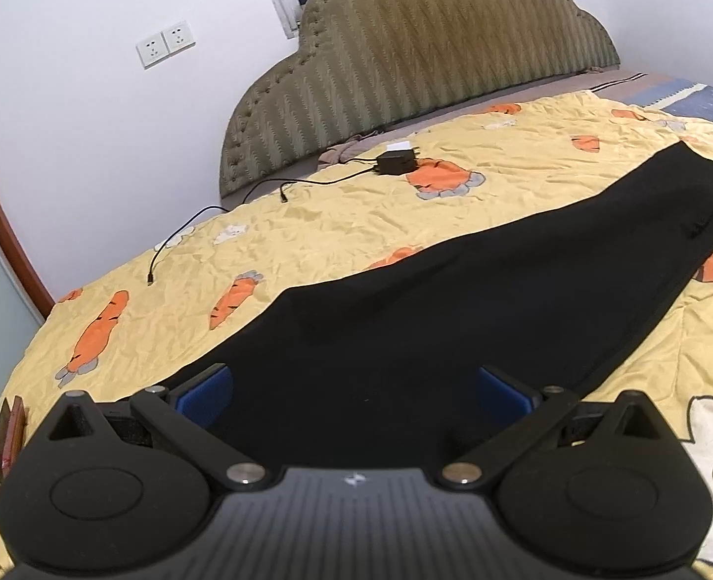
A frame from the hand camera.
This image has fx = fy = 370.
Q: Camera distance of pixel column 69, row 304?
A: 63.1 centimeters
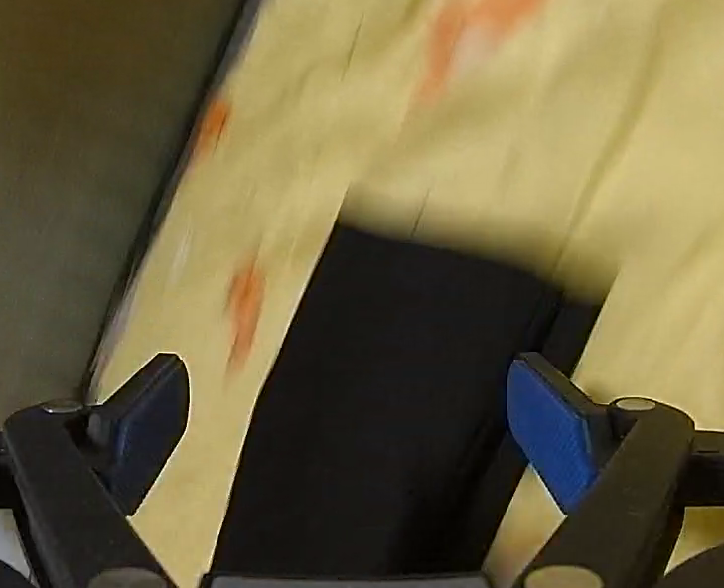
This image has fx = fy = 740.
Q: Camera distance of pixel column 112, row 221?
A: 115.8 centimeters
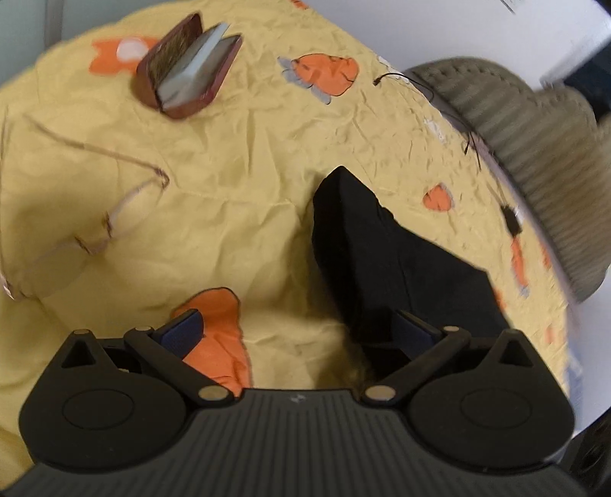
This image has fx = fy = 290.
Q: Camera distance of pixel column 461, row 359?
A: 7.8 centimeters
